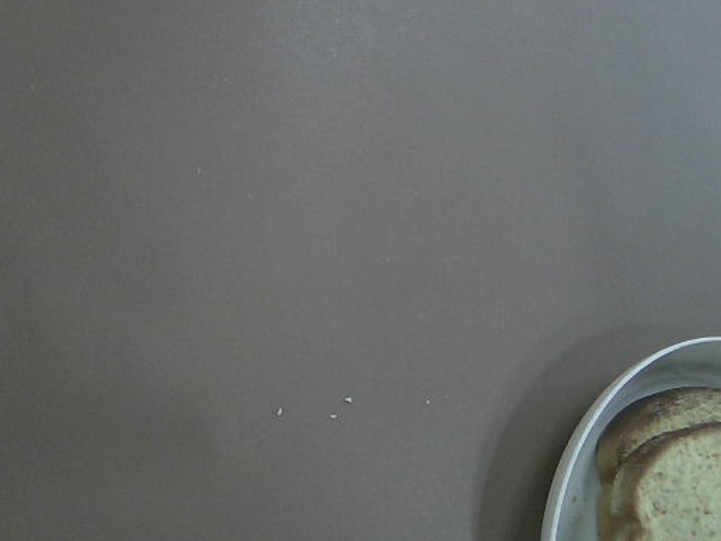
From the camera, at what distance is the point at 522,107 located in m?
0.312

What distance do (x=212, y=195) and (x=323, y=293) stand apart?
58 millimetres

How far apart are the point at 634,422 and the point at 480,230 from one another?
0.109m

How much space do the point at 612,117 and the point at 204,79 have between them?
0.204 meters

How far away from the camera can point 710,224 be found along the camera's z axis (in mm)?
344

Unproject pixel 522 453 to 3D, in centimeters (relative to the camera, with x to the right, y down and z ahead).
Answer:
(7.1, 8.0, 28.5)

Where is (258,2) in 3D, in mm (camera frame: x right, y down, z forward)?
(-42, -112, 273)

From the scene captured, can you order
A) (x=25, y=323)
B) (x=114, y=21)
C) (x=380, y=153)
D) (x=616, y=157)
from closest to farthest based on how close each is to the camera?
1. (x=25, y=323)
2. (x=114, y=21)
3. (x=380, y=153)
4. (x=616, y=157)

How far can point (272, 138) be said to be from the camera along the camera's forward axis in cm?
26.6

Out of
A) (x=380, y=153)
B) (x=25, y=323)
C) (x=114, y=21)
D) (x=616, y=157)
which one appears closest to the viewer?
(x=25, y=323)

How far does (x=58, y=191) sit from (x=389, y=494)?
0.558 ft

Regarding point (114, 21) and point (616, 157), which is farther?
point (616, 157)

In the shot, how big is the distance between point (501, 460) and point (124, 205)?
0.611 feet

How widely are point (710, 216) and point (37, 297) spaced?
0.324 metres

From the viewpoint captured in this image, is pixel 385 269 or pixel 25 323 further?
pixel 385 269

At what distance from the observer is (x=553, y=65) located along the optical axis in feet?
1.057

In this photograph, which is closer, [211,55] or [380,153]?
[211,55]

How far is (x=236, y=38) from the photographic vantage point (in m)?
0.267

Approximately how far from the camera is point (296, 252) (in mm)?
263

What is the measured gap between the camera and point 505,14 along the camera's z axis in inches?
12.47

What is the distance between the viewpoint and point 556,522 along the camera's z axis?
25.6 centimetres

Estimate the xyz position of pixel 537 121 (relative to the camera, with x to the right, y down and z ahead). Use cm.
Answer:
(8.6, -7.2, 31.4)

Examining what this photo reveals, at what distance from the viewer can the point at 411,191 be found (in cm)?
28.5
